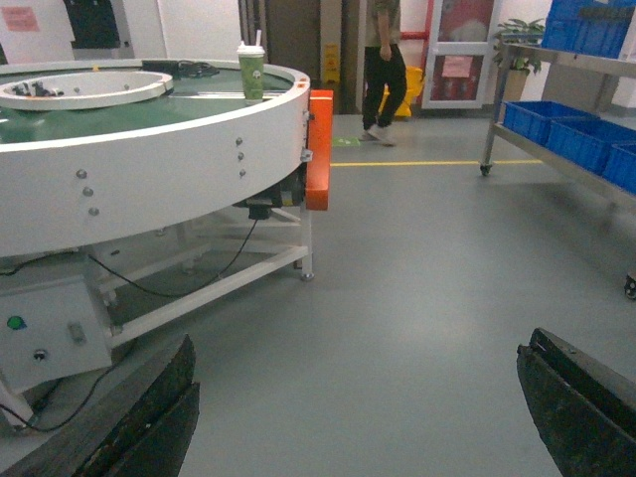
Question: Tell me the distance from the camera to the surface at (75, 364). [cm] Roughly is fine. Just the number.
Answer: 113

Question: Order the surface at (76, 204) and the surface at (72, 262) by distance to the camera: which is closest?
Answer: surface at (76, 204)

Question: How far from the camera would you say the surface at (157, 99) is (cm)? Roughly is fine. Just the number.
Answer: 144

